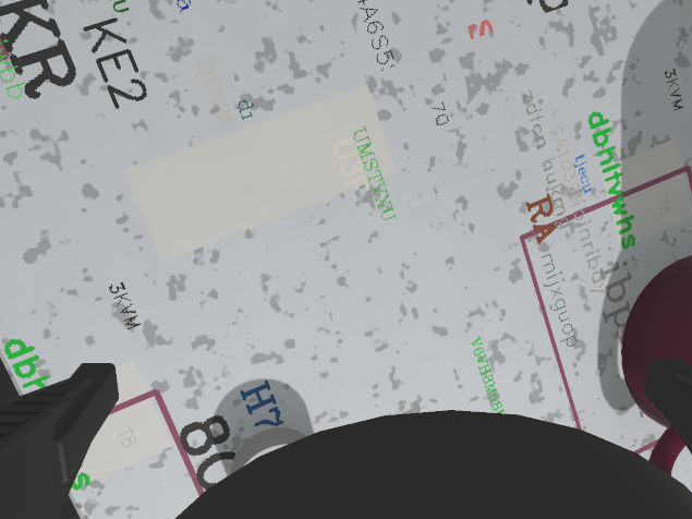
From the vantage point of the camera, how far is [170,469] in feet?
0.825

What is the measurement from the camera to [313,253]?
0.255 meters

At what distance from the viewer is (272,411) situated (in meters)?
0.259

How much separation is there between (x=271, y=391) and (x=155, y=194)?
0.300 feet

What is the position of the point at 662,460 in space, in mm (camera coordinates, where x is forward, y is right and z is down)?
(278, 139, 88)

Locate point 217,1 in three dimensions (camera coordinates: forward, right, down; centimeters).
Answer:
(23.5, -4.8, -9.6)

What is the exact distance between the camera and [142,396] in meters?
0.245

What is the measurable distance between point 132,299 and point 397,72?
138 millimetres

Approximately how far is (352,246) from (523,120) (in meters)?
0.092

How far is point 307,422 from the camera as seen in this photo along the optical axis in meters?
0.263

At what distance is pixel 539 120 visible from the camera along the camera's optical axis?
0.272m

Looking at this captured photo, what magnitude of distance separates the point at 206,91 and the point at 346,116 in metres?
0.055

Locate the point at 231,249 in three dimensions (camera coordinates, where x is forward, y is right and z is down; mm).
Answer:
(247, -45, -4)

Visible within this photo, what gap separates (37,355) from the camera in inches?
9.23

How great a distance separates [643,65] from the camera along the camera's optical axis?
28.0 cm

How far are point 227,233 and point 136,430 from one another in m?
0.085

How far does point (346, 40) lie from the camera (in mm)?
248
